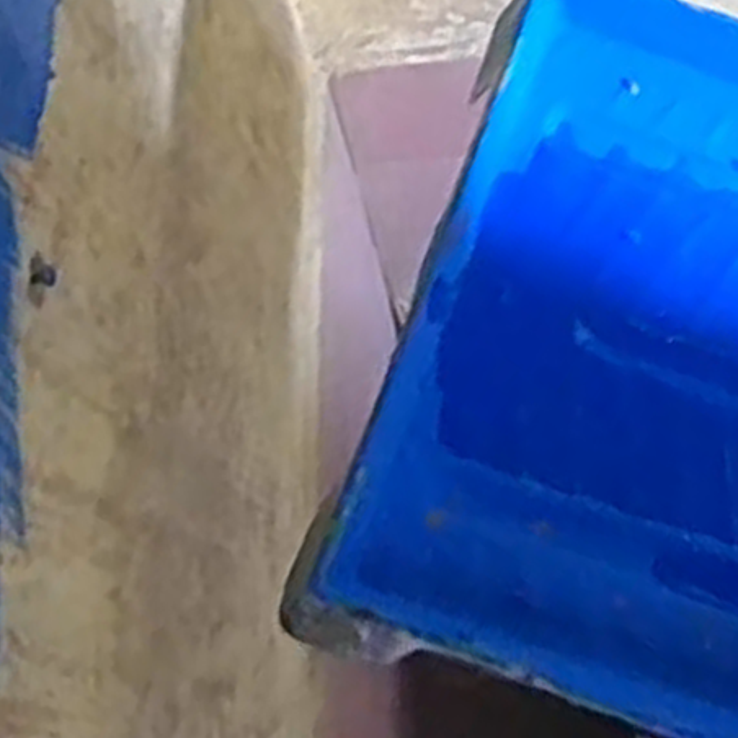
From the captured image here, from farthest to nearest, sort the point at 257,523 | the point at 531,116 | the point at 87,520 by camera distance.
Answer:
the point at 257,523 > the point at 531,116 > the point at 87,520

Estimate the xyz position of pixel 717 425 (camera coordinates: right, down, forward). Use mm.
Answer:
(146, 24, 517)

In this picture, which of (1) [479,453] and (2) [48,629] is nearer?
(2) [48,629]

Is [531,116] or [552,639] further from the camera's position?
[531,116]

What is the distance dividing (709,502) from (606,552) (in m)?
0.05

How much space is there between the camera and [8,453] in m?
0.41

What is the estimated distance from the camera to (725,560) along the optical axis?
0.50 m

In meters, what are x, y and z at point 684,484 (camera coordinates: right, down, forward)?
(0.129, 0.047, 0.509)

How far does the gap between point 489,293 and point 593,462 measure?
81mm

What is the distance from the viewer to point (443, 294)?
1.672 feet

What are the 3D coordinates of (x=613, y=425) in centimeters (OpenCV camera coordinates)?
(10.1, 2.3, 51.4)

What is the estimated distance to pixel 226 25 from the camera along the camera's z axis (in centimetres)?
72.1

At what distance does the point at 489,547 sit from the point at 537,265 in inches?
4.73

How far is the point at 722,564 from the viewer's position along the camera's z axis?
50.0cm

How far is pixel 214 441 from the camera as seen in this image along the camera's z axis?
67.9cm

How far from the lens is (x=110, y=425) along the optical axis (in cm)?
50.7

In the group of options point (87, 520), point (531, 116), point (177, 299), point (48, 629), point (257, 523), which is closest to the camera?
point (48, 629)

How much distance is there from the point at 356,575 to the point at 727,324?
0.637ft

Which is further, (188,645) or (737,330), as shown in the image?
(188,645)

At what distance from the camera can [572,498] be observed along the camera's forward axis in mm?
504

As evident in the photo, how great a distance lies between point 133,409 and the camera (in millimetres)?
536

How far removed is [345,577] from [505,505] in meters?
0.07
